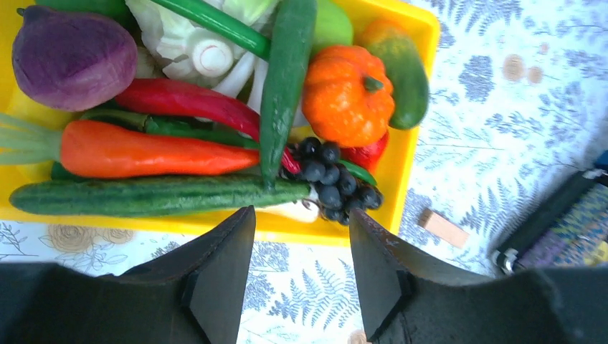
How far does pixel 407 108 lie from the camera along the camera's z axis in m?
0.27

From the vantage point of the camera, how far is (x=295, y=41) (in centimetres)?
21.9

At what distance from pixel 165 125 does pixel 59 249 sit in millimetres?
183

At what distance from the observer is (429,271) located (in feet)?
0.24

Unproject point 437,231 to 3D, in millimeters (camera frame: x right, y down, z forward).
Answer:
(174, 73, 404)

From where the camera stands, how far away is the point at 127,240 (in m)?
0.32

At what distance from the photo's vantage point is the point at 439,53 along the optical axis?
0.38m

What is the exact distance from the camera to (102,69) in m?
0.19

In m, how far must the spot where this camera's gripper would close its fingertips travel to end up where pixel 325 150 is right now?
0.11

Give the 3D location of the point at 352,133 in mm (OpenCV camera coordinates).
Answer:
(35, -31, 232)

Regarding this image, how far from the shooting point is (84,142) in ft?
0.69

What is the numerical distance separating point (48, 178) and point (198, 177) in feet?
0.40

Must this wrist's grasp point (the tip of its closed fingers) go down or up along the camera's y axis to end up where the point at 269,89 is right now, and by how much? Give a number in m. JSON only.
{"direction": "up", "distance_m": 0.079}

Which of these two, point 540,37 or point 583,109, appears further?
point 583,109

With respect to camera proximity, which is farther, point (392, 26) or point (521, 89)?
point (521, 89)

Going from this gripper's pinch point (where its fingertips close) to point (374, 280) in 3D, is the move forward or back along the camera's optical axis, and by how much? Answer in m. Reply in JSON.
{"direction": "back", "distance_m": 0.056}

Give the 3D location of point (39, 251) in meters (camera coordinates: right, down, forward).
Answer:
(-0.262, 0.075, 0.300)

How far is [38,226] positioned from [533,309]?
0.39 m

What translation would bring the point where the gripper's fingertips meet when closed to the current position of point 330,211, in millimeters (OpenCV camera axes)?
(25, 14, 138)

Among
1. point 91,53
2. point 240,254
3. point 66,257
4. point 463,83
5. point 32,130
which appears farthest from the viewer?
point 463,83

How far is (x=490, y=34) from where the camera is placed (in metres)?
0.40

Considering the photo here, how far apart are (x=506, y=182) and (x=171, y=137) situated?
445mm

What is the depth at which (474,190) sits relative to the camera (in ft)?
1.40

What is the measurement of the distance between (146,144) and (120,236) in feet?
0.48

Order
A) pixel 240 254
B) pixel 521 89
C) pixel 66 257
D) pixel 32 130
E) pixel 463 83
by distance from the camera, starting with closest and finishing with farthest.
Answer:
1. pixel 240 254
2. pixel 32 130
3. pixel 66 257
4. pixel 463 83
5. pixel 521 89

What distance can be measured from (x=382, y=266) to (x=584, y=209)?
0.51 meters

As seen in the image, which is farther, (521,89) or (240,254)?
(521,89)
